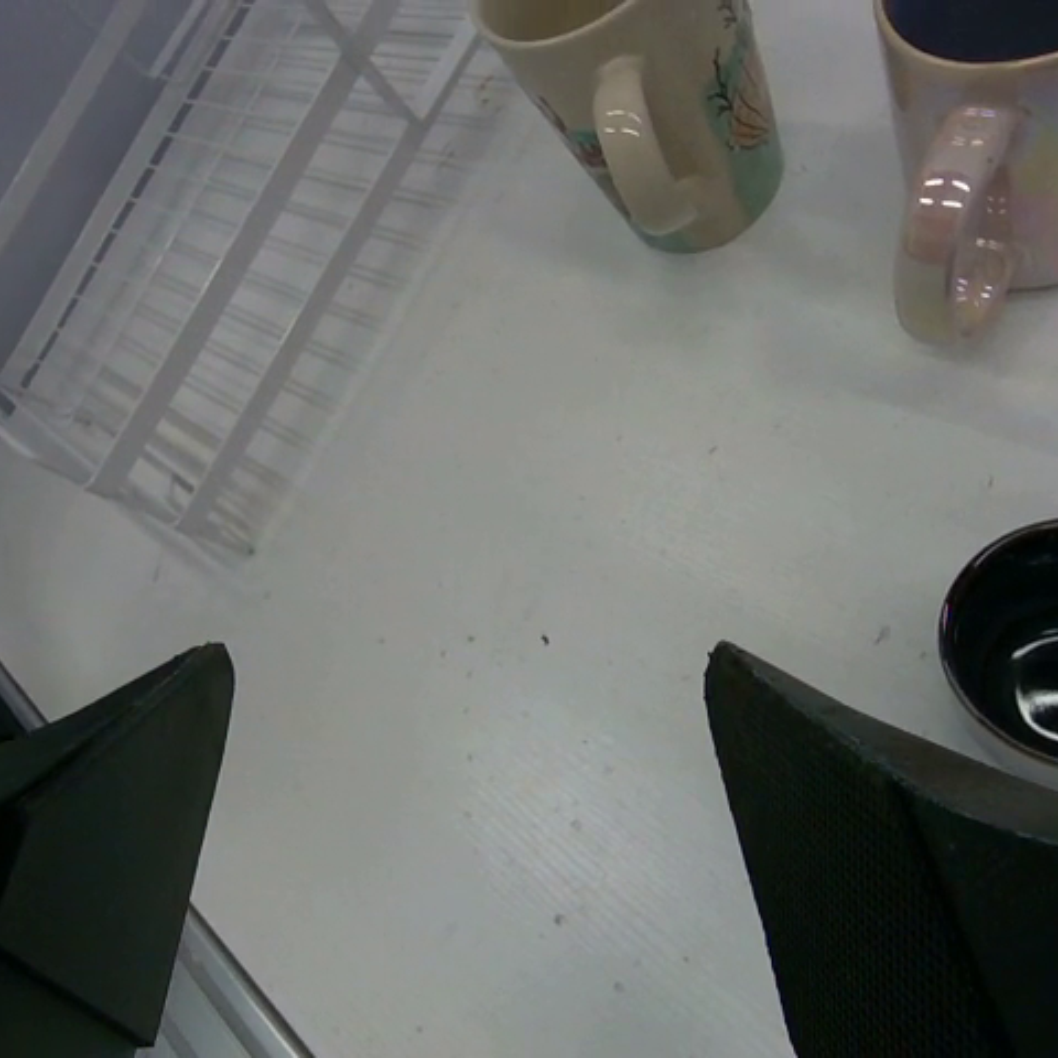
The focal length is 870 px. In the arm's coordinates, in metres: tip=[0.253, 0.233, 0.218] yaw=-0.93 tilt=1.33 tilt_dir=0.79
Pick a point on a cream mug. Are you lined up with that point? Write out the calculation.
Cream mug: at (653, 87)
Where the gripper would land if lowered straight down: (766, 787)
Offset right in the picture ≈ 0.020 m (as if seen from straight overhead; perspective puts the point's pixel left of the landing spot)
Offset up in the picture ≈ 0.222 m
Picture right, in the arm's axes = (cos(yaw), sin(yaw)) = (cos(-0.93), sin(-0.93)) = (0.598, -0.802)
Picture up, in the arm's axes = (-sin(yaw), cos(yaw)) = (0.802, 0.598)
Move = offset right × picture right + offset up × picture up = 0.020 × (0.598, -0.802) + 0.222 × (0.802, 0.598) = (0.190, 0.117) m
New position = tip + move = (0.253, 0.233) + (0.190, 0.117) = (0.443, 0.350) m
Length of the move = √(0.190² + 0.117²) = 0.223 m
Lined up (within 0.02 m)? 0.223 ≥ 0.02, so no
